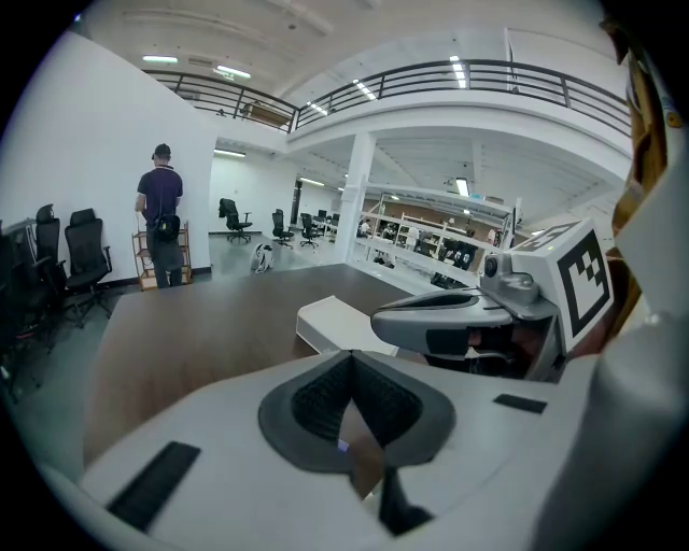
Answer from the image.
[request] Compared to pixel <388, 347>, how much farther from the lens is pixel <255, 229>? Use a full sentence.
[reply] Along the optical axis, pixel <255, 229> is offset behind pixel <388, 347> by 4.46 m.
[request] What's the z-distance of the box @ <334, 320> from the camera? Tell me briefly.
[reply] The box @ <334, 320> is at a depth of 0.41 m.
[request] Please determine how far apart pixel <388, 347> and pixel <212, 378> are. Tell me briefly.
[reply] Pixel <388, 347> and pixel <212, 378> sit about 0.39 m from each other.
[request] How much distance separates the camera from pixel <351, 164>? Tell me briefly.
[reply] The photo places pixel <351, 164> at a depth of 2.23 m.
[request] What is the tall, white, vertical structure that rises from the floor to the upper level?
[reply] A support pillar
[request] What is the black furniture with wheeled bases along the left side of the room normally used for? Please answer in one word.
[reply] Sitting
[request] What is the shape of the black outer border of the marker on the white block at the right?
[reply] The black outer border of the marker is square.
